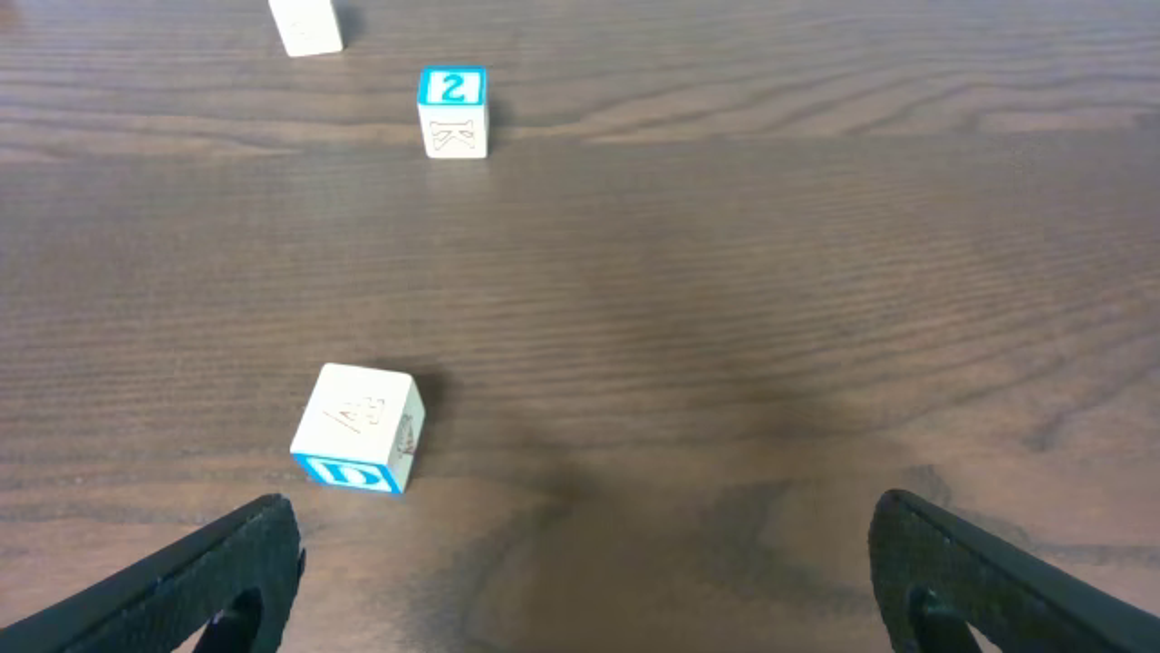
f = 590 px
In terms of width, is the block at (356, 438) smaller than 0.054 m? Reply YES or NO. YES
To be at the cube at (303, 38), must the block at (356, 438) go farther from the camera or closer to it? farther
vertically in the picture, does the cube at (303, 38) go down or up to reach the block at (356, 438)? down
